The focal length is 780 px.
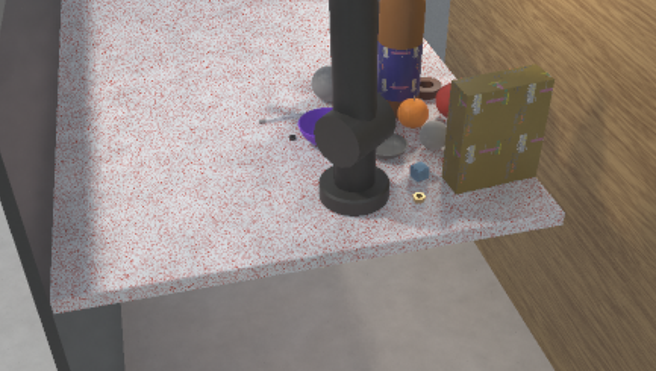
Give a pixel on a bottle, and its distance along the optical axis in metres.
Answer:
(400, 38), 1.500 metres

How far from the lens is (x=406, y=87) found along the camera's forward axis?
1564mm

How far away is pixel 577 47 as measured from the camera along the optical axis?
1.829 m

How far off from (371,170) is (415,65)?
0.312m

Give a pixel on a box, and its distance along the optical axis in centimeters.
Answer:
[496,127], 133.8 centimeters

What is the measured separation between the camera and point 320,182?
137.4 centimetres

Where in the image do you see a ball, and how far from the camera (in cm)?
[434, 135], 147.5 cm

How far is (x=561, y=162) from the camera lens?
198.3 centimetres

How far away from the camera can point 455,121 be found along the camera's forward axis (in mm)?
1340

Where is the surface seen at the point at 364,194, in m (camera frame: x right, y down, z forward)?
(0.062, 0.016, 1.343)

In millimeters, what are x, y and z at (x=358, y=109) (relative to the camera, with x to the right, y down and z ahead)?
(48, -121, 1251)

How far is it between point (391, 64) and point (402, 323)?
1036mm

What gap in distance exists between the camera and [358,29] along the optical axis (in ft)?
3.845

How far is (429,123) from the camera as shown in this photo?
58.58 inches

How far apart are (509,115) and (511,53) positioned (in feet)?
2.901

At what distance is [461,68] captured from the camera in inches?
99.13

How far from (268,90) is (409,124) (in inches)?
13.48
